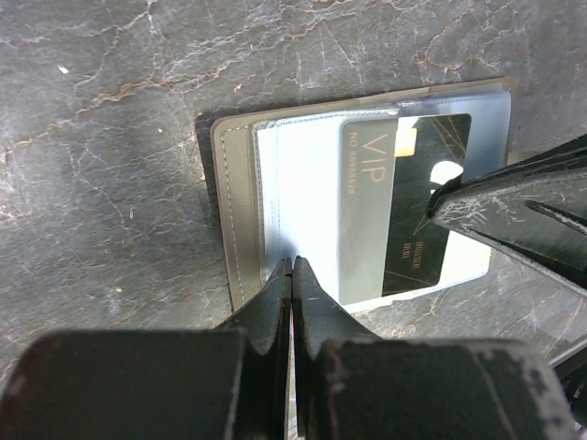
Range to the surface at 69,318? 121mm
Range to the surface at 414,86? 158mm
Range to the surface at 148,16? 105mm
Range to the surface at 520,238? 152mm
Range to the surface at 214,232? 136mm
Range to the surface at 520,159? 211mm
